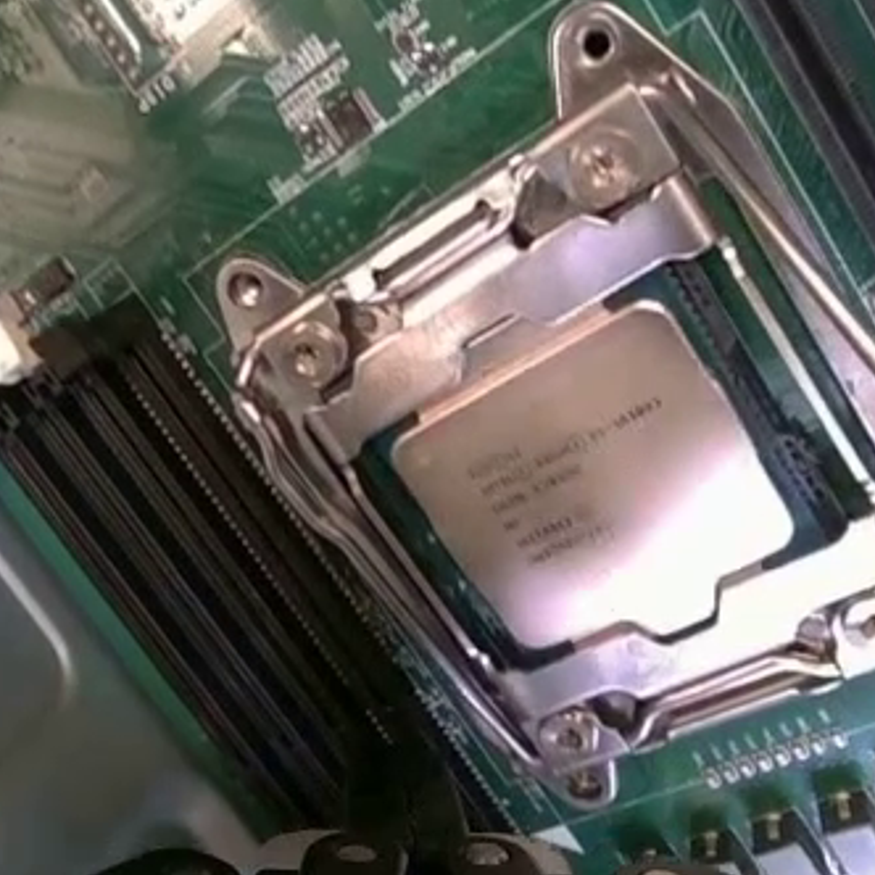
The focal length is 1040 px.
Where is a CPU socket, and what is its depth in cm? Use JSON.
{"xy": [615, 473], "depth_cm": 13.7}
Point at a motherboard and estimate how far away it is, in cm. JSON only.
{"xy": [386, 196], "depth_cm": 14.0}
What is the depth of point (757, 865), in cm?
16.0
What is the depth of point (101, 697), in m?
0.18
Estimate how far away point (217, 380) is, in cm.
15.9
